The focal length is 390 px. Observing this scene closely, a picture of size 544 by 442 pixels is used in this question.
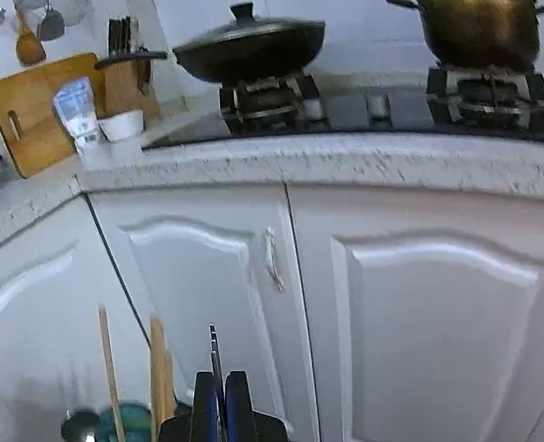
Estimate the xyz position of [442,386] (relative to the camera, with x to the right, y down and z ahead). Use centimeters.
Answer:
(29.6, 26.1, 57.5)

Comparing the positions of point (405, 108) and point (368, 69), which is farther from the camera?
point (368, 69)

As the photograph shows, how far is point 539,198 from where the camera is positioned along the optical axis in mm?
382

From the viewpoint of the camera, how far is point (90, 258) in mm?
773

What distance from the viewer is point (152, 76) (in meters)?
1.071

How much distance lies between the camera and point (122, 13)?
100.0 centimetres

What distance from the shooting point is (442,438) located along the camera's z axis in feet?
2.053

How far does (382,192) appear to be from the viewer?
48.4 centimetres

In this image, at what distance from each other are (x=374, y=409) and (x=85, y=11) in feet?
4.321

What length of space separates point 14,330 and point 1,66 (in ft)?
2.304

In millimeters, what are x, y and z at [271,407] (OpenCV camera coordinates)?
(7, 420, 823)

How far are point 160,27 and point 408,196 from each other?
100.9 centimetres

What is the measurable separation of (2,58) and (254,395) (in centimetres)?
108.5

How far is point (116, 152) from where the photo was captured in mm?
784

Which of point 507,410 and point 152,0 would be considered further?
point 152,0

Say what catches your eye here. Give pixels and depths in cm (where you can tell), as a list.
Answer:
- metal fork (215,349)
- wok (249,43): 65.9 cm
- stone counter (335,164): 47.2 cm
- pot (479,17): 49.9 cm
- metal spoon (80,428): 27.4 cm
- teal cup (112,438): 30.1 cm

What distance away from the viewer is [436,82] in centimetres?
65.4
